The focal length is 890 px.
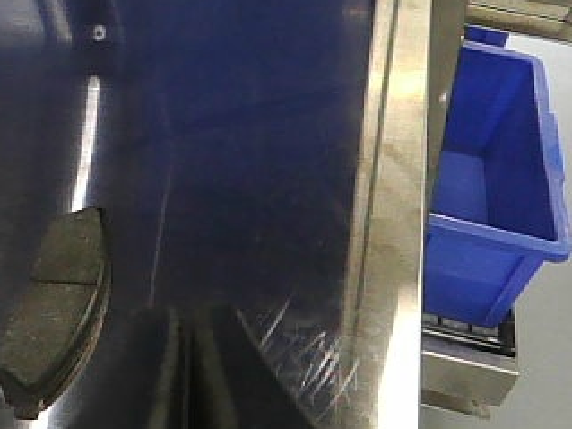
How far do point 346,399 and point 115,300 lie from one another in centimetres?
11.2

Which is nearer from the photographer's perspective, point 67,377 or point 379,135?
point 67,377

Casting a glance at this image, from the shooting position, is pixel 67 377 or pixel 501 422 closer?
pixel 67 377

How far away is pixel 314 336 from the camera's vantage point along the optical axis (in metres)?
0.399

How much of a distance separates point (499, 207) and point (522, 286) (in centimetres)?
21.6

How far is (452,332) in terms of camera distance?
1195 millimetres

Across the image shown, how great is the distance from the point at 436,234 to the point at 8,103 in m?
0.667

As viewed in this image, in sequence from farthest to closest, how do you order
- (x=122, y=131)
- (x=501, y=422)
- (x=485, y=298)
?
(x=501, y=422), (x=485, y=298), (x=122, y=131)

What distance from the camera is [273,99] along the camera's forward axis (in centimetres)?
51.5

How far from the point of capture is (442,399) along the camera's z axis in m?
1.238

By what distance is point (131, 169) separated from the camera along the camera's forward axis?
1.537 feet

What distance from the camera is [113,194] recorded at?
0.455m

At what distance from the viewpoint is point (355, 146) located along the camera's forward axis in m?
0.488

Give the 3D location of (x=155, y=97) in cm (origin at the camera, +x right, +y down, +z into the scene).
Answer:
(-7.6, -6.9, 51.3)

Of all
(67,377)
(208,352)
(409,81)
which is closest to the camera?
(208,352)

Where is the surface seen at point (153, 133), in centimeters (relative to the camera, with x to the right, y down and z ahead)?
(-7.4, -4.5, 49.0)

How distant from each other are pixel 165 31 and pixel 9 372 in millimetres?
272

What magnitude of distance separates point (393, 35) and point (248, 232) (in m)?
0.192

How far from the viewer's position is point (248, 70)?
1.750ft

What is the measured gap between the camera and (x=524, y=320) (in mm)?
1413

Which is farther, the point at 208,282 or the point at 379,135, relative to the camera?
the point at 379,135

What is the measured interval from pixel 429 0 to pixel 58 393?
35.8cm

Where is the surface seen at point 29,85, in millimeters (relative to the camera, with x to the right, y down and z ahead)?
(-154, -78, 518)
